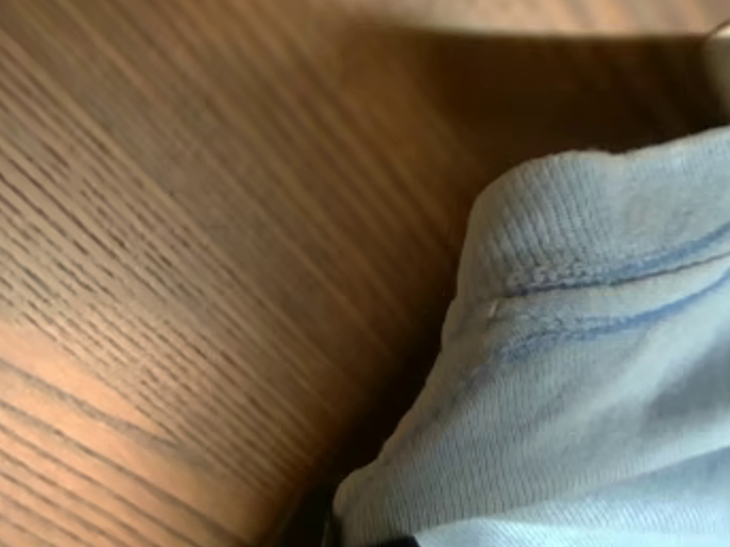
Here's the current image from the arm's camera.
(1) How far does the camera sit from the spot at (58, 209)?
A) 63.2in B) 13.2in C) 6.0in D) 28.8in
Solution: C
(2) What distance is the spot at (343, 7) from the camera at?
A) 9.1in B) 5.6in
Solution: B
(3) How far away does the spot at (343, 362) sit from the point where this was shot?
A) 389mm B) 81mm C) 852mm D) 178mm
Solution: D
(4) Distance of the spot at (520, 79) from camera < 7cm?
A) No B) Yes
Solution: A
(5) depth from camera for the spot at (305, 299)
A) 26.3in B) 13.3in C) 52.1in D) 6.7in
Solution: D
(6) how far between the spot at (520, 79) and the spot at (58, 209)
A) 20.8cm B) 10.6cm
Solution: B
